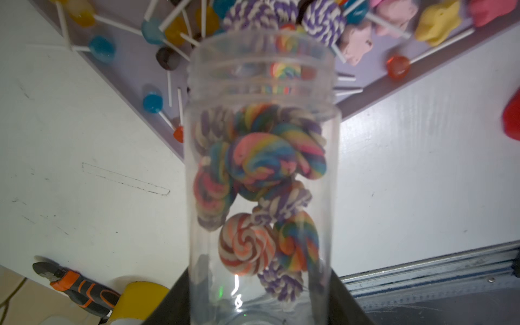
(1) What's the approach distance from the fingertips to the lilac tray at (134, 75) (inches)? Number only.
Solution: 3.7
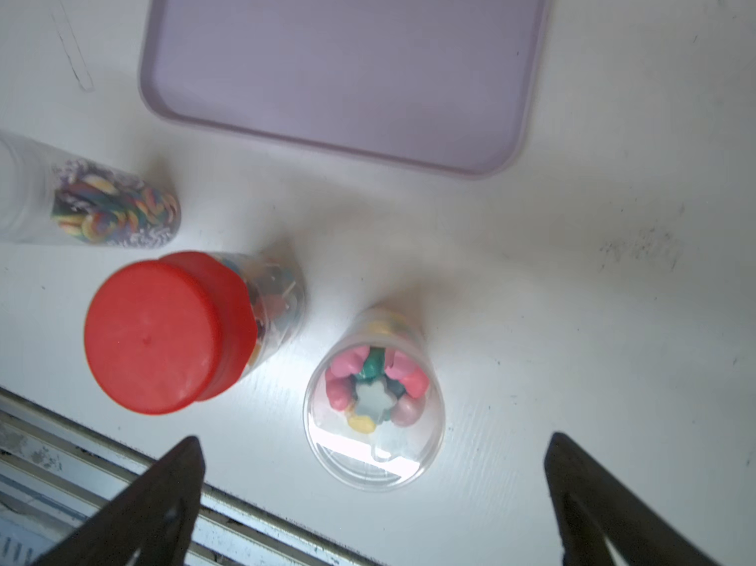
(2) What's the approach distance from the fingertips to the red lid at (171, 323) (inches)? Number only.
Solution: 2.4
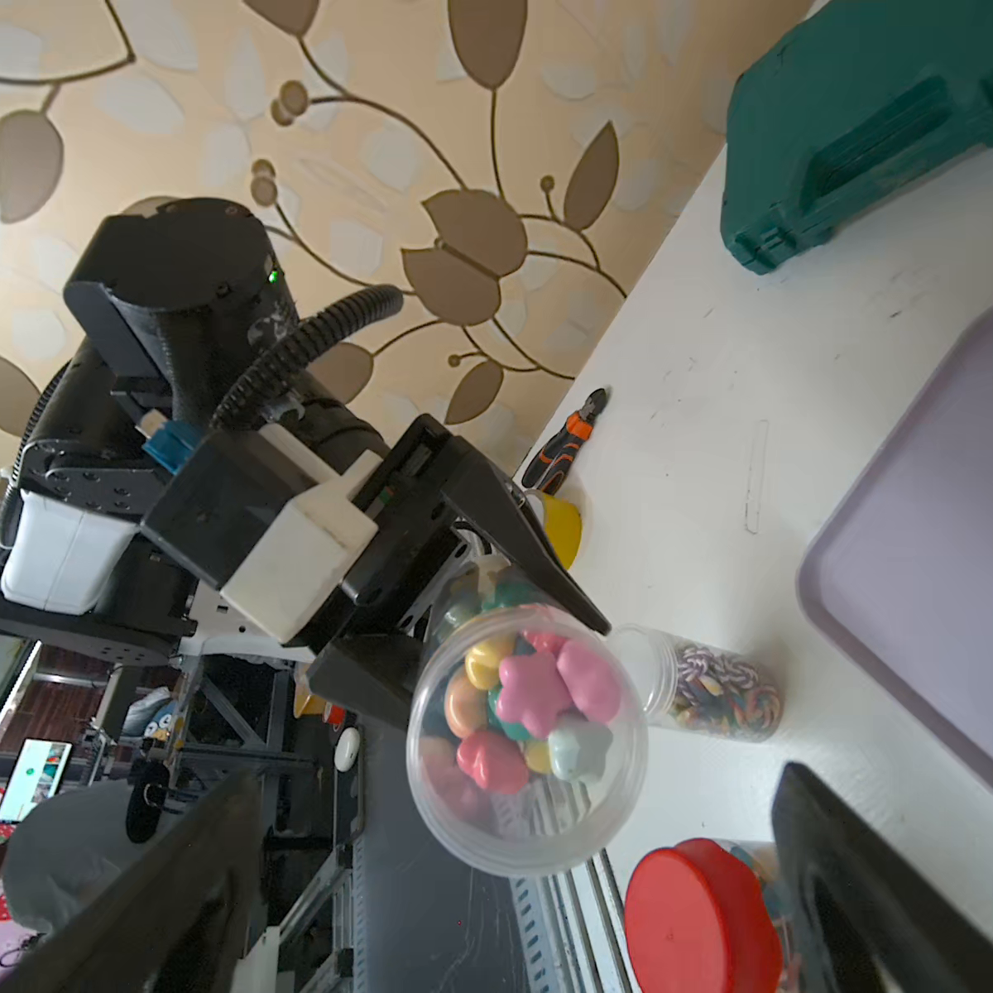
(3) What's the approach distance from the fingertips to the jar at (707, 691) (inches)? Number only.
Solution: 7.5
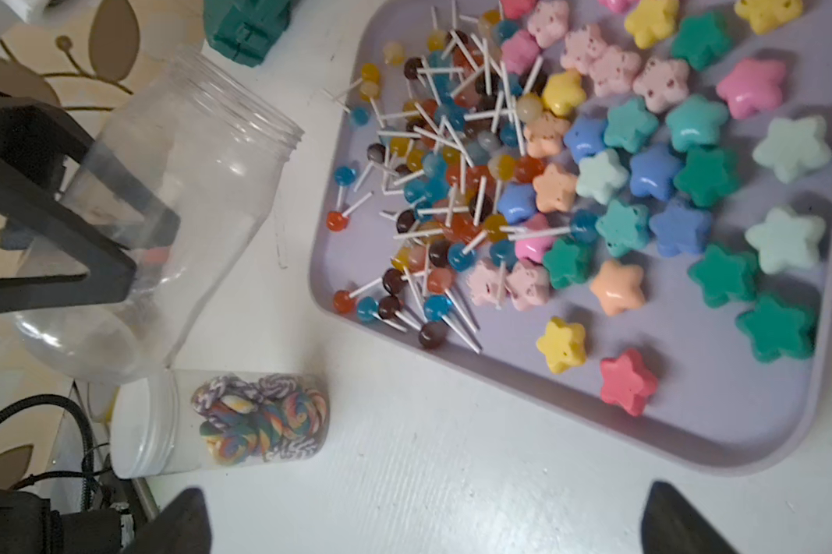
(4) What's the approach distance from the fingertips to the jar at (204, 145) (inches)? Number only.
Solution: 6.1
